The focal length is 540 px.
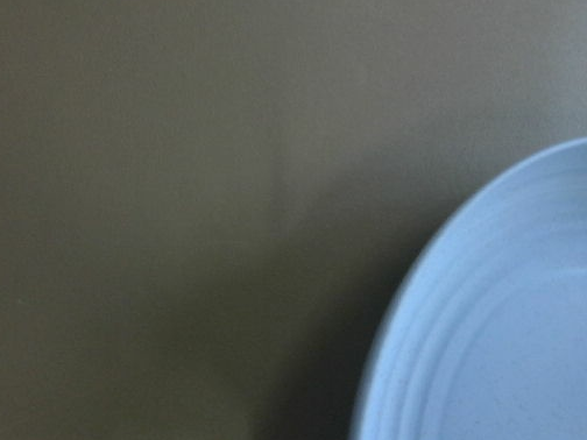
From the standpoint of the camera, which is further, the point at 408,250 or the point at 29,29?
the point at 408,250

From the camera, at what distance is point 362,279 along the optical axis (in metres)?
0.186

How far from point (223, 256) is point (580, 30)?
167mm

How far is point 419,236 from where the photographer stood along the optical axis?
19.2 centimetres

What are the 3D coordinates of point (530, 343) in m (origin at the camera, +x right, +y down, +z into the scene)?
(0.082, 0.043, 0.186)

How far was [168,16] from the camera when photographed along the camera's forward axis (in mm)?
175

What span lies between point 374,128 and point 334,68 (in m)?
0.025

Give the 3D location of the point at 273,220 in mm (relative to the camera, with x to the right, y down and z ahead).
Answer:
(-7, 0, 180)

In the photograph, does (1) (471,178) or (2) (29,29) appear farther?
(1) (471,178)

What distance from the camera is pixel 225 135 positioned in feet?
0.584

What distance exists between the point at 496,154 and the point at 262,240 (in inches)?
3.73

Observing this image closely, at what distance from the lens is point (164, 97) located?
0.570 feet

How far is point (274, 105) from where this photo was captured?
18.2cm

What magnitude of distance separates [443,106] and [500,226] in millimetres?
50

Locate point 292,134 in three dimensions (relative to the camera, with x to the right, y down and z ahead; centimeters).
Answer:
(0.0, -2.9, 18.3)

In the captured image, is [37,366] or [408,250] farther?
[408,250]

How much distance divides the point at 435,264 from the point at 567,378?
70 millimetres

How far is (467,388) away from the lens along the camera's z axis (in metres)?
0.178

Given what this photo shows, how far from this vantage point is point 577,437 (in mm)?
188

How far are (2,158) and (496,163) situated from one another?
0.167 m

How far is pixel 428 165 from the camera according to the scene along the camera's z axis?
19.4 centimetres
